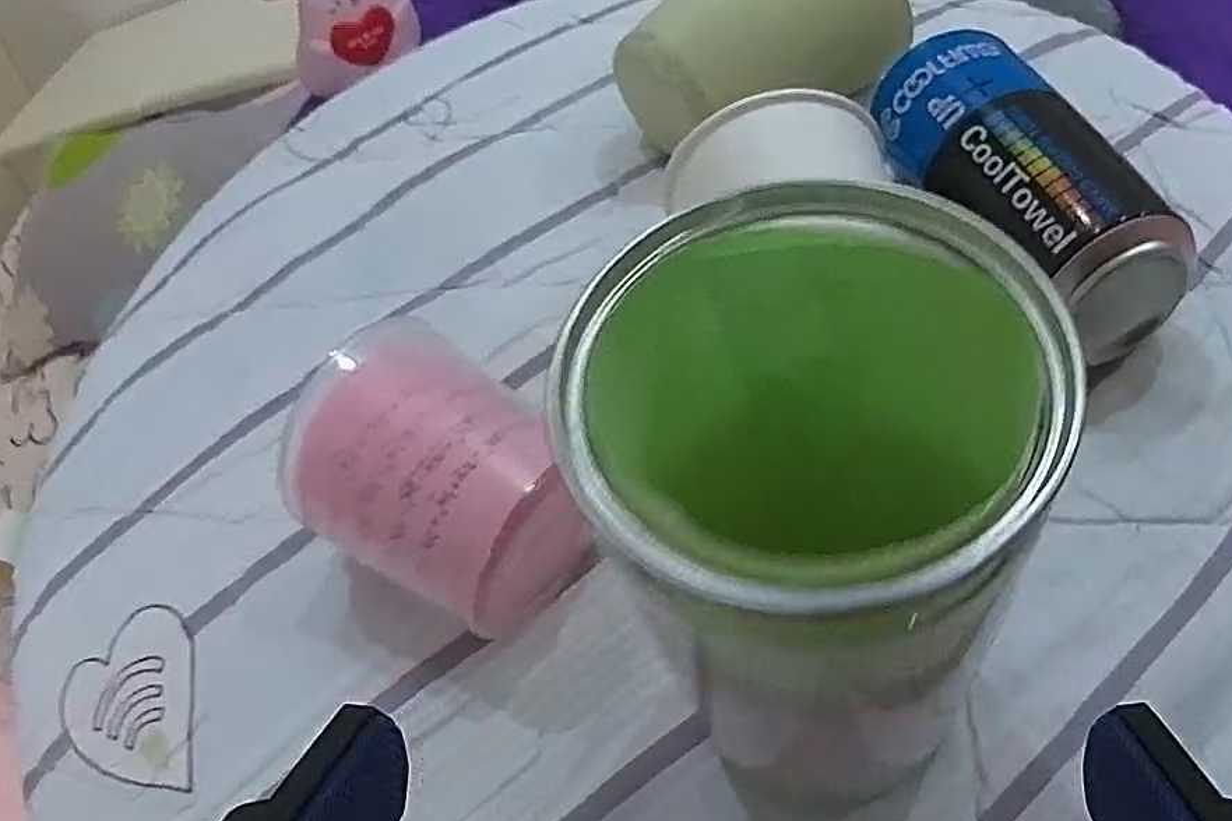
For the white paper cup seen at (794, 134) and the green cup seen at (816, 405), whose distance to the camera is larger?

the white paper cup

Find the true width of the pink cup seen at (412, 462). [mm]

56 millimetres

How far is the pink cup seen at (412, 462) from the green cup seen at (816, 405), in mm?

104 millimetres

